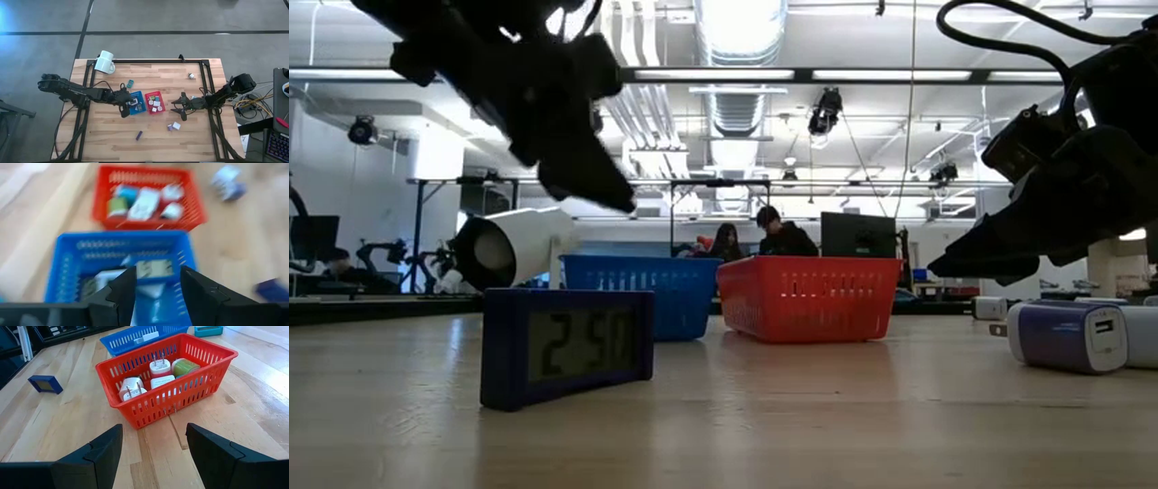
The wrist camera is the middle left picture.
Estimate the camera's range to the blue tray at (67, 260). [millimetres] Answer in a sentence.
The blue tray at (67, 260) is at a depth of 167 mm.
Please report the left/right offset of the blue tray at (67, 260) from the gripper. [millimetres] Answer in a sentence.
Centering the tool tip on the blue tray at (67, 260) calls for a sideways translation of 100 mm to the left.
